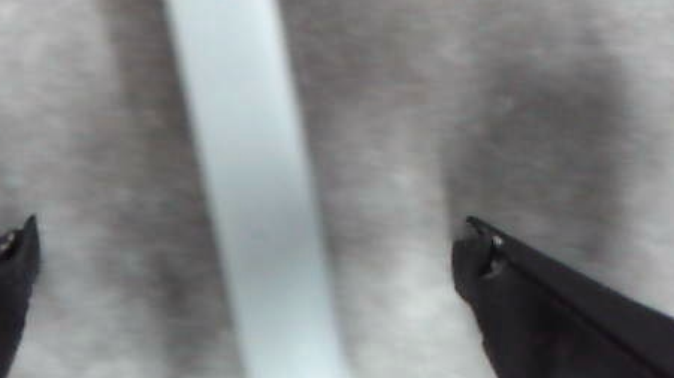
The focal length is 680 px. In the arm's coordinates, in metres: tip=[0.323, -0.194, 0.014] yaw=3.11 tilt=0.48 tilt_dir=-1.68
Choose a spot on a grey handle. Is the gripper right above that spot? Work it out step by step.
Grey handle: pixel (230, 121)
Spot straight below the gripper: (250, 242)
Error right in the picture ≈ -0.004 m
Error up in the picture ≈ 0.023 m
Picture right, in the arm's axes = (cos(yaw), sin(yaw)) = (cos(3.11), sin(3.11)) = (-1.000, 0.032)
Picture up, in the arm's axes = (-sin(yaw), cos(yaw)) = (-0.032, -1.000)
Move = error right · picture right + error up · picture up = -0.004 · (-1.000, 0.032) + 0.023 · (-0.032, -1.000) = (0.003, -0.023) m
New position = tip + move = (0.323, -0.194) + (0.003, -0.023) = (0.326, -0.217) m
Length of the move = √(0.003² + (-0.023)²) = 0.023 m
Lined up (within 0.02 m)? 0.023 ≥ 0.02, so no
